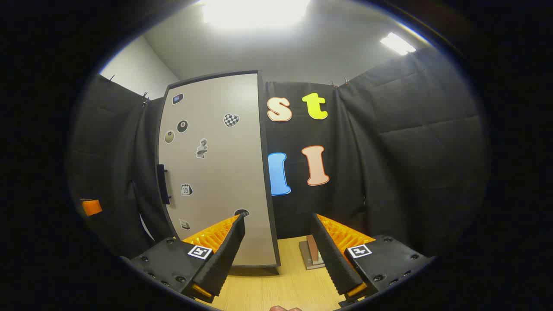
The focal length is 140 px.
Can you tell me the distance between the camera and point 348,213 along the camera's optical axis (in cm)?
79.9

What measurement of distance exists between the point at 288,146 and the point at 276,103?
47.7 centimetres

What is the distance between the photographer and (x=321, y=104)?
116.2cm

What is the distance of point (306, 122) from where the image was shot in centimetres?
117.9

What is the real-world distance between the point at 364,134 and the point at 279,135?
67.7 cm

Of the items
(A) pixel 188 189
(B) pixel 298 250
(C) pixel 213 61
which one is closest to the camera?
(A) pixel 188 189

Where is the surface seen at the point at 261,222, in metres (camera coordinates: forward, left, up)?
(0.370, 0.047, -0.216)

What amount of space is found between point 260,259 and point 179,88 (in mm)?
786

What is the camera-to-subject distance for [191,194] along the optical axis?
0.355 metres

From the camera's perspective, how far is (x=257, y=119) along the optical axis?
1.264ft

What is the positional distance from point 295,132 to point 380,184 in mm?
815

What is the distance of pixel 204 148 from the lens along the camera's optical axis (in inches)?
14.49

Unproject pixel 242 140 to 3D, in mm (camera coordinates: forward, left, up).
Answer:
(381, 99, 60)

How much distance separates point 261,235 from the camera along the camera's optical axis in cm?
36.7

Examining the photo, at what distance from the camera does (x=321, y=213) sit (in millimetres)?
1022

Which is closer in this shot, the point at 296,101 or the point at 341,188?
the point at 341,188

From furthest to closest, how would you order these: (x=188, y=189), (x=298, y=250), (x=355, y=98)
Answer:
(x=355, y=98) > (x=298, y=250) > (x=188, y=189)

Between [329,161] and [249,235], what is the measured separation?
0.873 m

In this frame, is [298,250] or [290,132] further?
[290,132]

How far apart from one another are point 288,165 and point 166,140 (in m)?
0.899

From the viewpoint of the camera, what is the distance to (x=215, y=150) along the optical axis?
1.219ft

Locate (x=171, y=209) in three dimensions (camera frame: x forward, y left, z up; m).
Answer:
(0.344, 0.368, -0.199)
